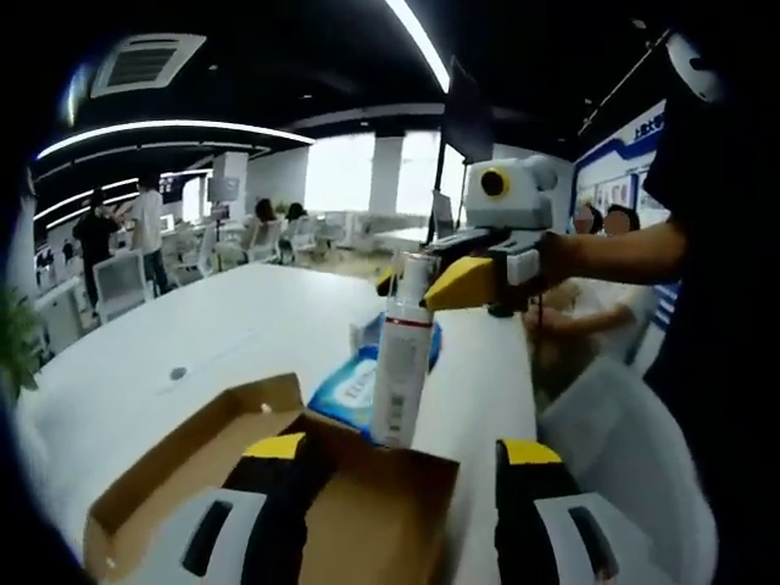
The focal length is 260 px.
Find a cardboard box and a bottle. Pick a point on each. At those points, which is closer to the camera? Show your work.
Cardboard box: at (374, 521), depth ≈ 20.3 cm
Bottle: at (407, 329), depth ≈ 14.3 cm
Compare the depths: 14.3 < 20.3
Answer: bottle
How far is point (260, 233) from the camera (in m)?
2.30
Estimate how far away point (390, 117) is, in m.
3.61
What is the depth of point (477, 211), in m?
0.21
